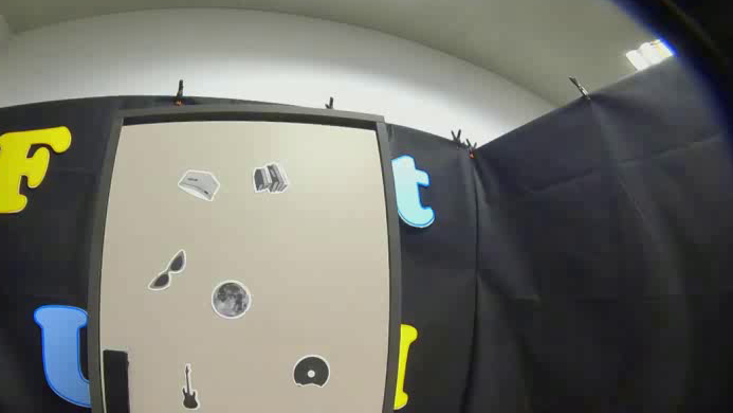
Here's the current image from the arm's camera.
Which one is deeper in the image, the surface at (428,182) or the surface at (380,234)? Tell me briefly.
The surface at (428,182) is further.
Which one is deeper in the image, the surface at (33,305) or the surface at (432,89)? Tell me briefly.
The surface at (432,89) is further.
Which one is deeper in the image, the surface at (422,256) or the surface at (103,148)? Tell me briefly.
The surface at (422,256) is further.
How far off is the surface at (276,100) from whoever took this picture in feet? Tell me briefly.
I'd estimate 4.1ft.
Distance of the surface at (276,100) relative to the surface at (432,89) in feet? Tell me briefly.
Around 2.7ft, point to point.
